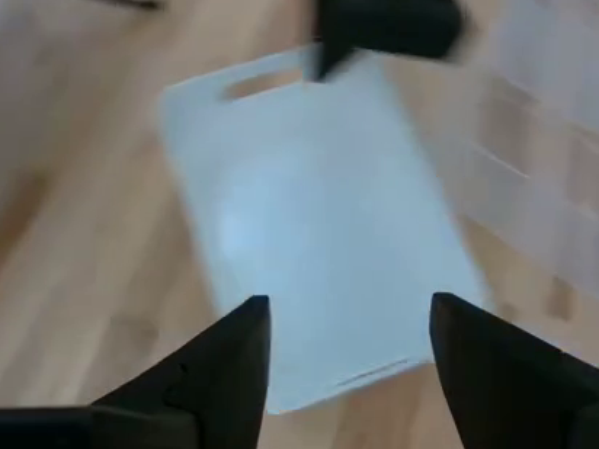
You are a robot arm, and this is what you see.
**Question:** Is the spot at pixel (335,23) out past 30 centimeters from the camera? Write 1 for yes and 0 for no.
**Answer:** 0

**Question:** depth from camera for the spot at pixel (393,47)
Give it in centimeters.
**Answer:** 18.9 centimeters

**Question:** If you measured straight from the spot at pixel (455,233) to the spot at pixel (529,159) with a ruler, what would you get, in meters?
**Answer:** 0.097 meters

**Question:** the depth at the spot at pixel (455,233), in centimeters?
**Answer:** 35.1 centimeters

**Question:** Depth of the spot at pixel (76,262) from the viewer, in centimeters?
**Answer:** 34.8 centimeters

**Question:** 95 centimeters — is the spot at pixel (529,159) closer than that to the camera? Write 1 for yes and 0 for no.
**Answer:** 1

